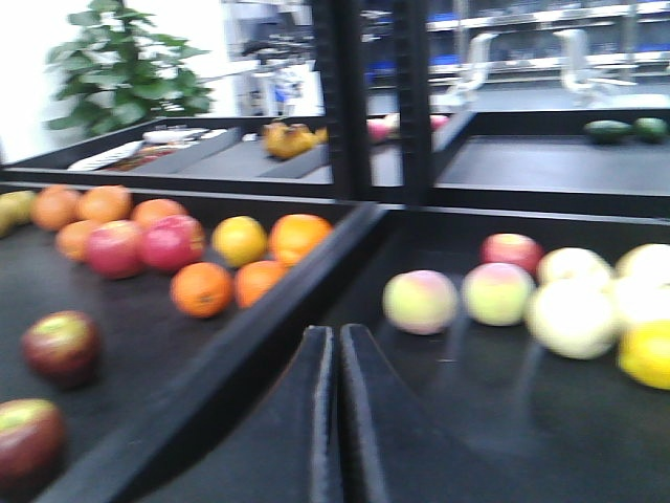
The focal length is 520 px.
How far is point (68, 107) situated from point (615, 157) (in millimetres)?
2856

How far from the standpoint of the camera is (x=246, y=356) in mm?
505

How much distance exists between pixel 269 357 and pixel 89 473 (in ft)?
0.641

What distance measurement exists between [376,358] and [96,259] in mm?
814

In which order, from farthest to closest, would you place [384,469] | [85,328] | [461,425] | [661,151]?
[661,151] → [85,328] → [461,425] → [384,469]

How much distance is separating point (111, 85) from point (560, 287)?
2.711 metres

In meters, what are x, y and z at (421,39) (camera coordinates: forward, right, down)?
(0.786, 0.136, -0.299)

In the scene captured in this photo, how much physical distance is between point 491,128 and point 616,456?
4.027 ft

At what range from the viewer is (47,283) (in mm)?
875

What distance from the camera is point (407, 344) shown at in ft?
2.030

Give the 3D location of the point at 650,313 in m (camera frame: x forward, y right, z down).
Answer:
(0.542, 0.331, 0.080)

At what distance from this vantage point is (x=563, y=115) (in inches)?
56.73

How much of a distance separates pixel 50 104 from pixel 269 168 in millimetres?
2091

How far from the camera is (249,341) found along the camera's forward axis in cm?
52.8

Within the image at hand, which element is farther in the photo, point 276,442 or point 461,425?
point 461,425

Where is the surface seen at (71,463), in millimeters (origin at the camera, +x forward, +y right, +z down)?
(482, -239, 209)

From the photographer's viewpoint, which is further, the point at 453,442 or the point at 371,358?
the point at 371,358

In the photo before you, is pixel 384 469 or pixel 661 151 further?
pixel 661 151

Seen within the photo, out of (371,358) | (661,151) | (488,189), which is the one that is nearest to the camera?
(371,358)

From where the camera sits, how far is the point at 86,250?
2.736 feet

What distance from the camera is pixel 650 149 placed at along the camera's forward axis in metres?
1.268

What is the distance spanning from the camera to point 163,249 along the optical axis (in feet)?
2.665

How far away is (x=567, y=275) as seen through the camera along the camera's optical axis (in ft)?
2.021
